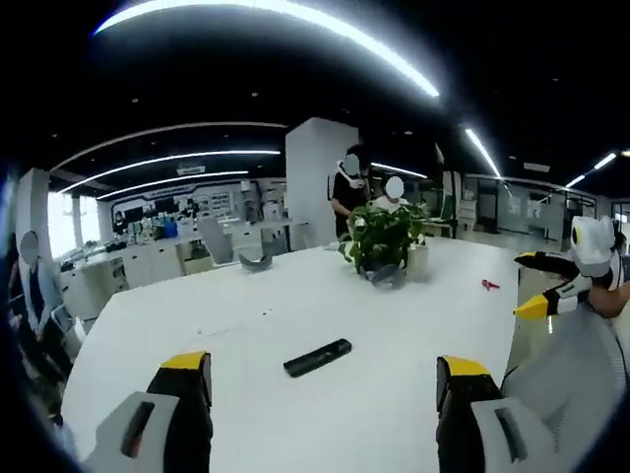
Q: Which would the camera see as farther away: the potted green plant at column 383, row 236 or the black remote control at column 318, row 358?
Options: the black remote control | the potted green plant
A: the potted green plant
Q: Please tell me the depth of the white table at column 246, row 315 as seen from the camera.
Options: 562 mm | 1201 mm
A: 562 mm
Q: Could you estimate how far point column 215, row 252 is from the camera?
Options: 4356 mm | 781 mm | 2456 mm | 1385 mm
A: 1385 mm
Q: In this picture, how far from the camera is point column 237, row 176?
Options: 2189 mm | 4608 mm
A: 4608 mm
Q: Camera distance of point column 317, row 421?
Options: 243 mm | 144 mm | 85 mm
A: 243 mm
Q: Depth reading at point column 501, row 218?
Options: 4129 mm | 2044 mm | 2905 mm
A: 4129 mm
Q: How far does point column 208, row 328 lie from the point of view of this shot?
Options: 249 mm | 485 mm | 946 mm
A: 485 mm
